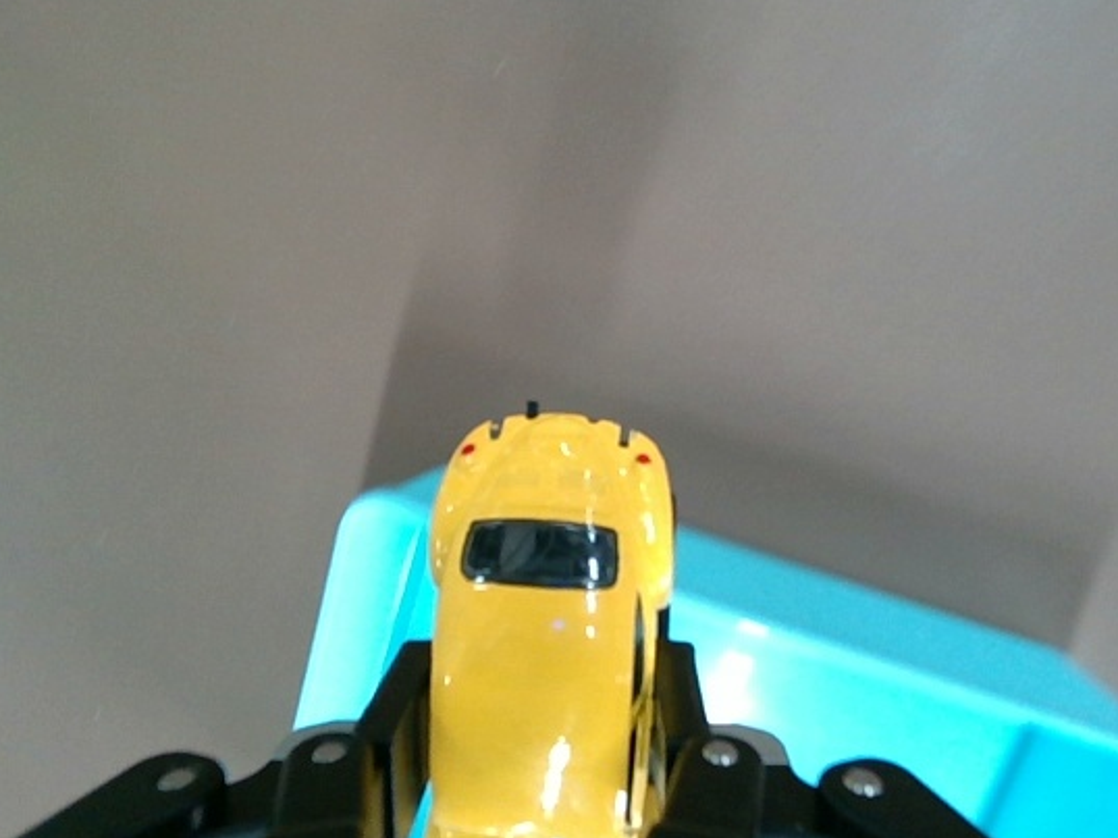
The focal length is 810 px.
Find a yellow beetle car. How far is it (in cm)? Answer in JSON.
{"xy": [553, 502], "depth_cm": 14.0}
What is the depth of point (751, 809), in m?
0.103
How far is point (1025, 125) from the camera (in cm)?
33.2
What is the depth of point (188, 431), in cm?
39.6
